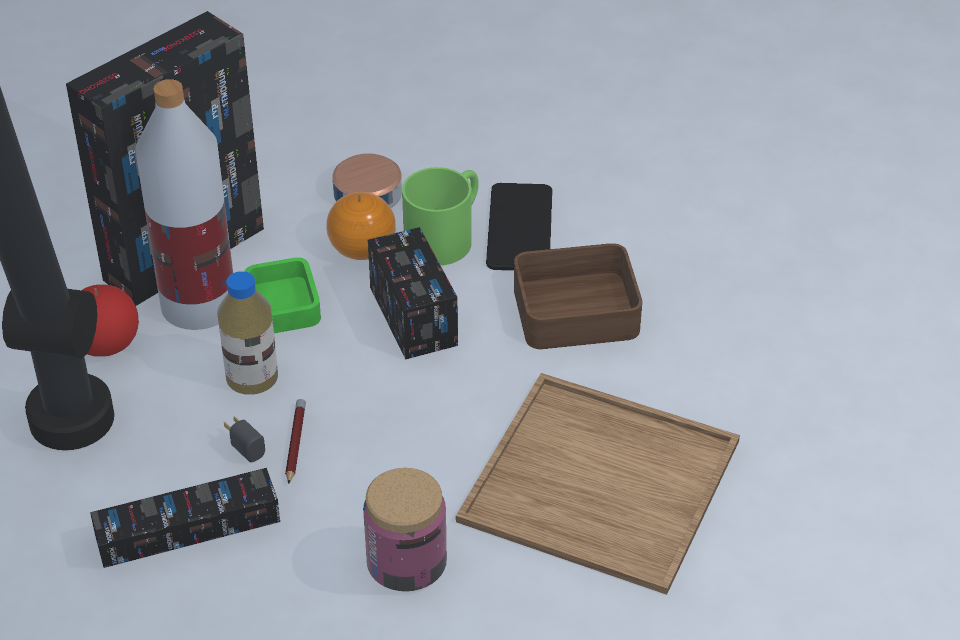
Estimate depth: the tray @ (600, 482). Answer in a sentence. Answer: It's roughly 1.97 m from the lens.
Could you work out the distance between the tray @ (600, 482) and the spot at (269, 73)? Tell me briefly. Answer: 0.84 m
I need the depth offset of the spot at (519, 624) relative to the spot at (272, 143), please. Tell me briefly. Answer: Around -0.56 m, I think.
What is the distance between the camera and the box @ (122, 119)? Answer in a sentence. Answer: The depth is 2.01 m.
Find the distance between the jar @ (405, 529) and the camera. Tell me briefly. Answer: About 1.80 m from the camera.
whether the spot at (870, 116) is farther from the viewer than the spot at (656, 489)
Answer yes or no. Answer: Yes
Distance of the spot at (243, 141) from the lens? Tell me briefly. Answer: Maybe 2.17 m.
